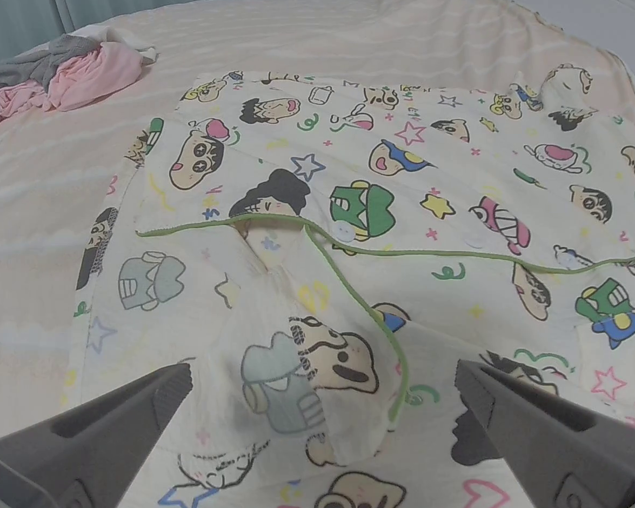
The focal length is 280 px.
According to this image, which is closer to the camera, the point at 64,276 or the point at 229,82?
the point at 64,276

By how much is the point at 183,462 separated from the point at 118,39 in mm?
541

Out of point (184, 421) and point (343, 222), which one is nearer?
point (184, 421)

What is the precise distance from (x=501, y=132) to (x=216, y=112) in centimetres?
30.8

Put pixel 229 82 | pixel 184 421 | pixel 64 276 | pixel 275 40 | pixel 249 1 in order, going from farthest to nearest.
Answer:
pixel 249 1 → pixel 275 40 → pixel 229 82 → pixel 64 276 → pixel 184 421

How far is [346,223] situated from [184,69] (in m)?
0.365

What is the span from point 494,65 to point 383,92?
22.1 centimetres

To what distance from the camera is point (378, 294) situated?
0.518 ft

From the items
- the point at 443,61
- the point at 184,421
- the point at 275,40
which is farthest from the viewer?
the point at 275,40

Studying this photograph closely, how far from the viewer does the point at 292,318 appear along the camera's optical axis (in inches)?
5.33

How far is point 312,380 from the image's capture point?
0.125 meters

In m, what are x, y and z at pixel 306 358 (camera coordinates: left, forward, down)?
(0.005, 0.128, 0.049)

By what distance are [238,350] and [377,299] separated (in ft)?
0.261

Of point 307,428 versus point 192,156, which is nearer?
point 307,428

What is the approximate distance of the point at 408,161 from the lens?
0.213m

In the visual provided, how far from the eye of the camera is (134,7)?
808 millimetres

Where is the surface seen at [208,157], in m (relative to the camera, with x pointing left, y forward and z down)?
(0.083, 0.196, -0.072)

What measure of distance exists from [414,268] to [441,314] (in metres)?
0.031

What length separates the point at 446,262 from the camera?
0.525ft

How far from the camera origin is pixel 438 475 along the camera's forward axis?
0.354 feet

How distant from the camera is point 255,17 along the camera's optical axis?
515mm

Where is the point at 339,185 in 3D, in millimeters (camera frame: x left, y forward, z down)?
(-16, 193, -48)

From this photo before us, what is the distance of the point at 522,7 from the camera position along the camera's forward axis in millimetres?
438
